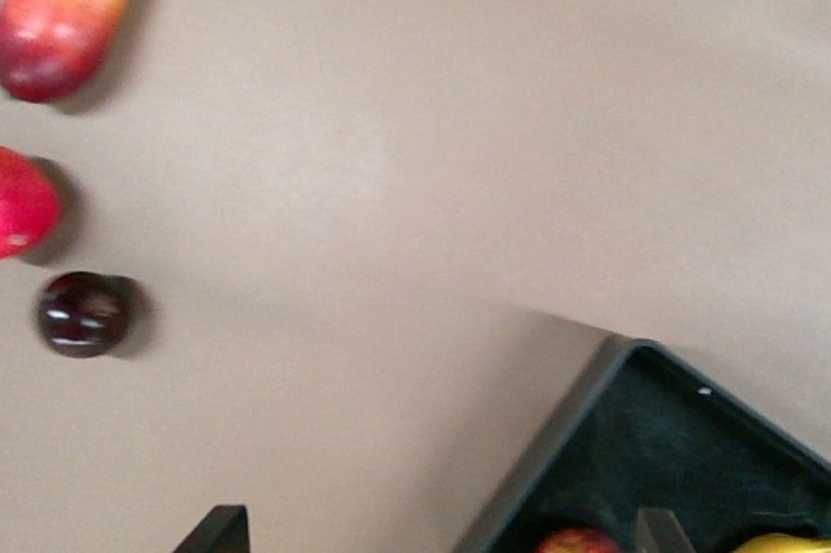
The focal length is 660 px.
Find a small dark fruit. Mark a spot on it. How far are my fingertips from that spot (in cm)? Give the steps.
Where the fingertips would meet: at (442, 542), depth: about 16.4 cm
Small dark fruit: at (82, 312), depth: about 44.0 cm
Ahead = object depth - fingertip depth = 44.0 - 16.4 = 27.6 cm
Right of the fingertips: about -26.1 cm
Down from the fingertips: about -4.9 cm
Straight-line distance = sqrt(ahead^2 + right^2 + down^2) = sqrt(27.6^2 + (-26.1)^2 + (-4.9)^2) = 38.3 cm
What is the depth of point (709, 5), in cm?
45.3
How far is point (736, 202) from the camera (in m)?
0.463
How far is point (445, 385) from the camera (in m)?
0.484
